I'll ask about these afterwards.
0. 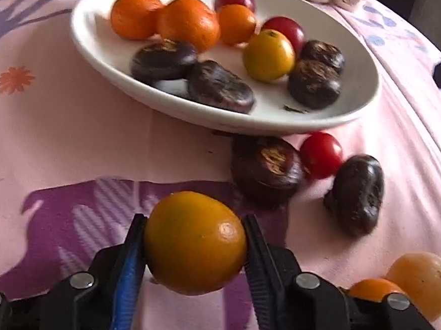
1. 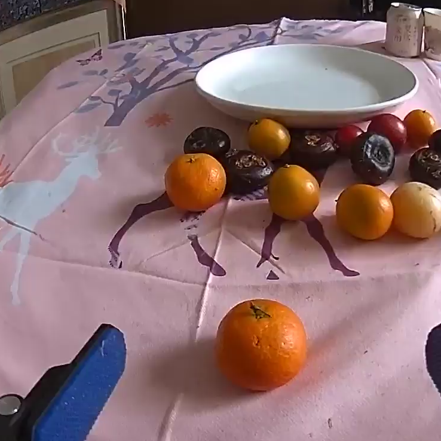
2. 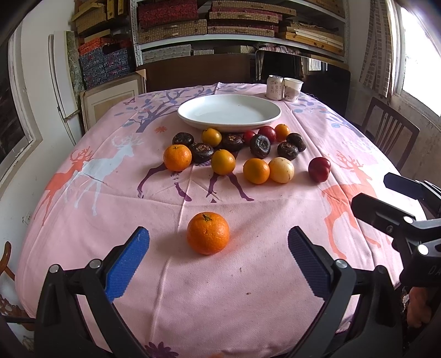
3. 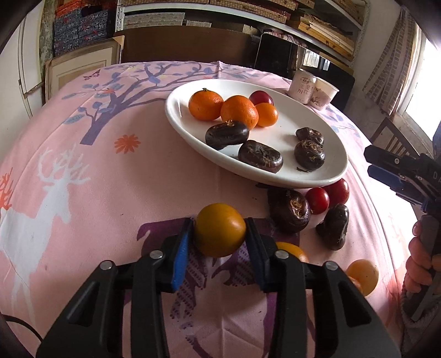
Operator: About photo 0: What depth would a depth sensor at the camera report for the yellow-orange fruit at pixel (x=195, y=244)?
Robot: 9.4 cm.
